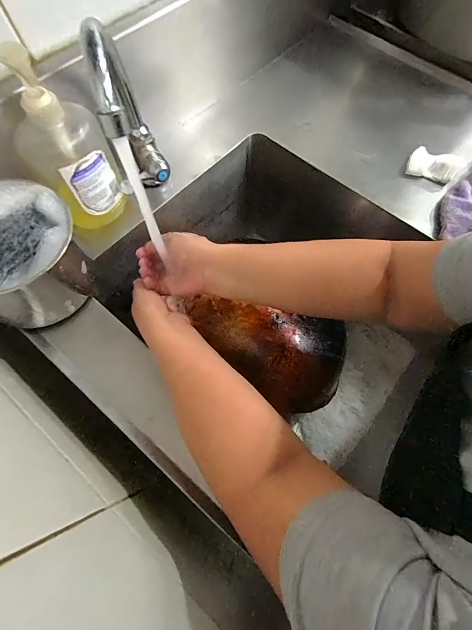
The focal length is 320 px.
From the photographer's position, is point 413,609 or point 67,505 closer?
point 413,609

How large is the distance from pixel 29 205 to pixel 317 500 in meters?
0.423

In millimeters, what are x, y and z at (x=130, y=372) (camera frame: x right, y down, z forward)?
(-131, 72, 423)

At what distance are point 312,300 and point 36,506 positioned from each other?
30.7cm

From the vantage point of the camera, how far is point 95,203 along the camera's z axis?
0.442 meters

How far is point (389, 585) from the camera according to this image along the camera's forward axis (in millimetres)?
160

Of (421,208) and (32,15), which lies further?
(421,208)

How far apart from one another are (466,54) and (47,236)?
0.812 m

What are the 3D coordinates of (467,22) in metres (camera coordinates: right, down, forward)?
(0.428, -0.536, 0.546)

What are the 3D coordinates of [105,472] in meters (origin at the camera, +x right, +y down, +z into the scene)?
(-0.149, 0.184, 0.393)

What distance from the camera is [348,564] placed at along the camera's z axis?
0.182 metres

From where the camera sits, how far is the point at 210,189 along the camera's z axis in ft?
2.009

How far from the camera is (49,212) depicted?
0.376 meters

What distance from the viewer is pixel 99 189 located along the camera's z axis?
43.0 cm

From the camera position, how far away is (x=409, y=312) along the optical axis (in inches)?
12.94

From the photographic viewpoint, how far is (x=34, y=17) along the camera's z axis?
37.6 cm

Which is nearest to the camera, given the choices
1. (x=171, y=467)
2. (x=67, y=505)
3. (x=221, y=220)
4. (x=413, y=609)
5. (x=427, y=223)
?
(x=413, y=609)

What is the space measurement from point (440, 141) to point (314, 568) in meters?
0.680

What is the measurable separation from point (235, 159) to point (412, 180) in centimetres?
30.9

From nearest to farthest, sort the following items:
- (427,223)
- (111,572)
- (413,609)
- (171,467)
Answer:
(413,609) < (111,572) < (171,467) < (427,223)

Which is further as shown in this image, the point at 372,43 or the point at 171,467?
the point at 372,43

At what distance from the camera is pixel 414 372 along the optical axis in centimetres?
51.7

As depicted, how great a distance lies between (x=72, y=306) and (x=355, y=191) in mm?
458
